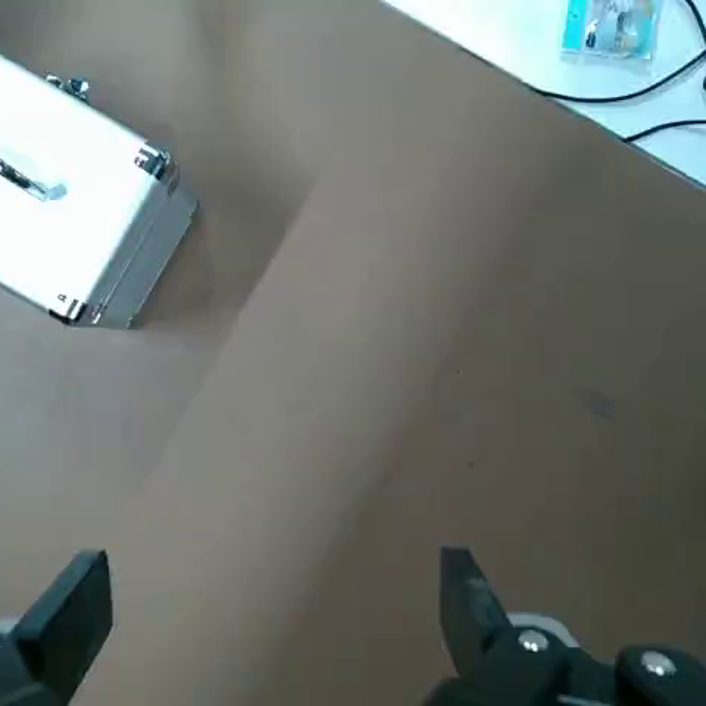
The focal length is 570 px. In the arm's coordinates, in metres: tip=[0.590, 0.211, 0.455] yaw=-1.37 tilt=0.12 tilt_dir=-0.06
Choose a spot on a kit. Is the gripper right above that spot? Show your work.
Kit: at (15, 163)
Where the gripper would land: (292, 405)
Gap right in the image ≈ -0.207 m
Gap up in the image ≈ 0.202 m
Image right, in the arm's axes = (cos(yaw), sin(yaw)) = (cos(-1.37), sin(-1.37)) = (0.199, -0.980)
Image up, in the arm's axes = (-sin(yaw), cos(yaw)) = (0.980, 0.199)
Move = gap right × image right + gap up × image up = -0.207 × (0.199, -0.980) + 0.202 × (0.980, 0.199) = (0.157, 0.243) m
Target = tip + move = (0.590, 0.211) + (0.157, 0.243) = (0.747, 0.454) m
Distance to move = √(0.157² + 0.243²) = 0.289 m
Lined up (within 0.02 m)? 0.289 ≥ 0.02, so no
